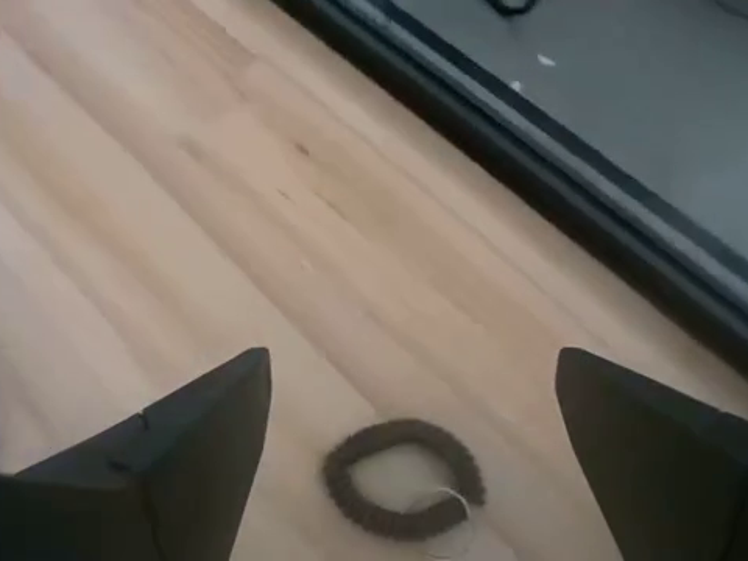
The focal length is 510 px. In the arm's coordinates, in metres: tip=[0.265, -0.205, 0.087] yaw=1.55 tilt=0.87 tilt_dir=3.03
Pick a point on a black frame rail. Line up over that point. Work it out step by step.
Black frame rail: at (610, 234)
Spot straight below the gripper: (370, 453)
Gap right in the image ≈ 0.117 m
Gap up in the image ≈ 0.103 m
Image right, in the arm's axes = (cos(yaw), sin(yaw)) = (cos(1.55), sin(1.55)) = (0.021, 1.000)
Image up, in the arm's axes = (-sin(yaw), cos(yaw)) = (-1.000, 0.021)
Move = gap right × image right + gap up × image up = 0.117 × (0.021, 1.000) + 0.103 × (-1.000, 0.021) = (-0.101, 0.119) m
New position = tip + move = (0.265, -0.205) + (-0.101, 0.119) = (0.164, -0.086) m
Length of the move = √((-0.101)² + 0.119²) = 0.156 m
Already lined up (within 0.02 m)? 0.156 ≥ 0.02, so no
